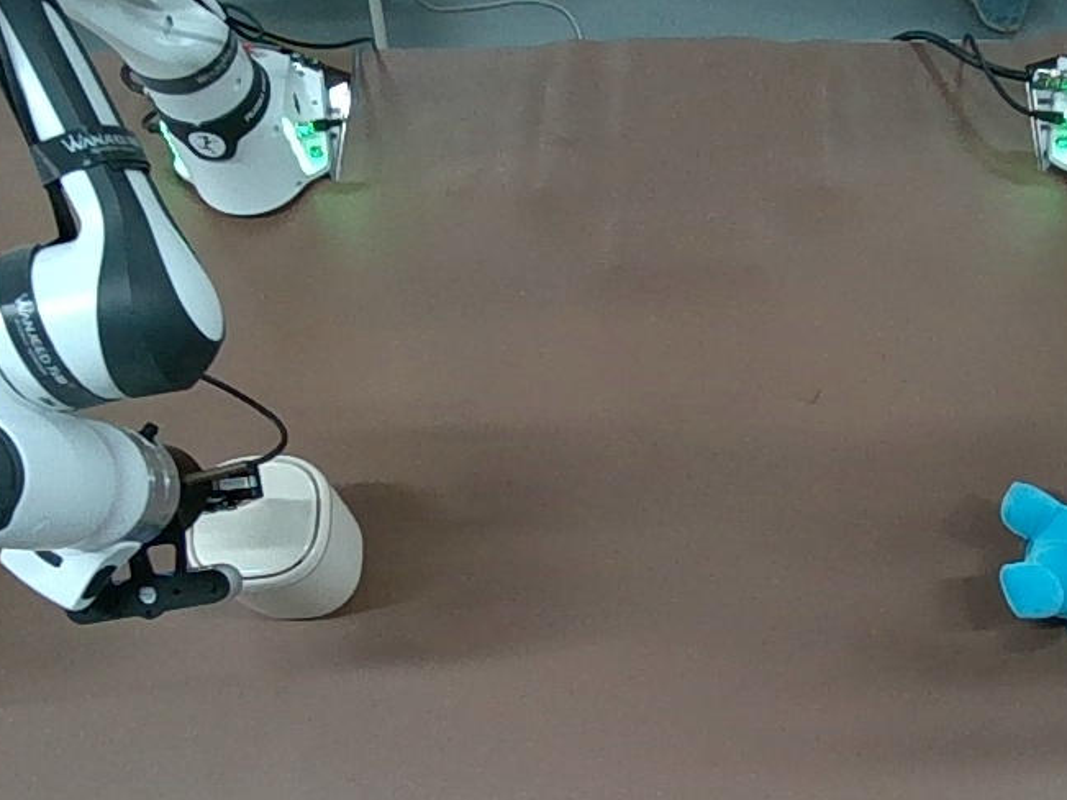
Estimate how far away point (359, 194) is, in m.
1.300
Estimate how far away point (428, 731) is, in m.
1.076
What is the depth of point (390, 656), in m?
1.102
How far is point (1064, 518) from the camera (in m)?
1.047
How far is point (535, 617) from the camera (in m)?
1.113
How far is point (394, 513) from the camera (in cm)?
116.0
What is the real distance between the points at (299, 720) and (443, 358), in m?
0.426
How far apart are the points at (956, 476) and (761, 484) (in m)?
0.209
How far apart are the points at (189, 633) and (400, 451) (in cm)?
28.8
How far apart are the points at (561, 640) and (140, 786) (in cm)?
43.3
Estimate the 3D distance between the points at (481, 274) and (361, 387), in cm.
19.3
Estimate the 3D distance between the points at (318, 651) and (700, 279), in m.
0.587
